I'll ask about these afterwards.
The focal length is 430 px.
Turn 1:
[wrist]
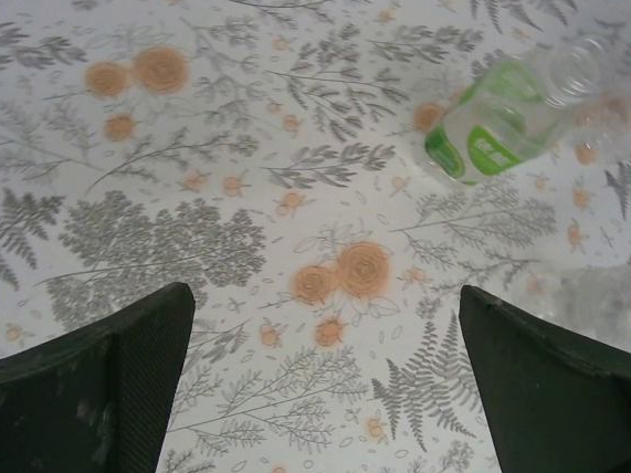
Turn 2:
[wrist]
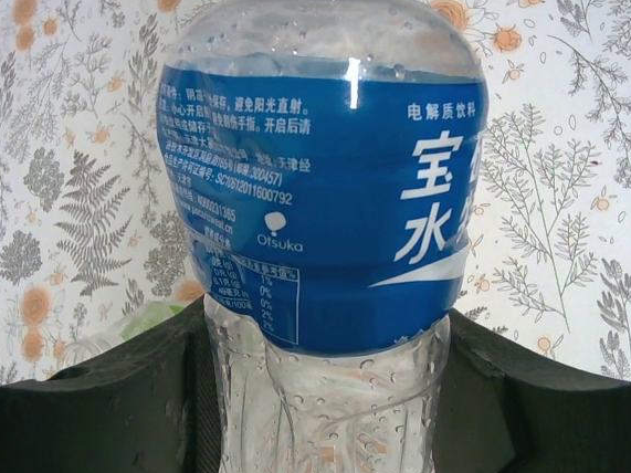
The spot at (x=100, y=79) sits 470mm from the camera.
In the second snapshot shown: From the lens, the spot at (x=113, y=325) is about 424mm away.
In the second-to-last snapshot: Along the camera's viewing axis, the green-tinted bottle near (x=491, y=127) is 264mm out.
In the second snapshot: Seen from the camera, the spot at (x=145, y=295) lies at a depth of 416mm.
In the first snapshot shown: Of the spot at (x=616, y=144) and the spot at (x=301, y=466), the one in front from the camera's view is the spot at (x=301, y=466).
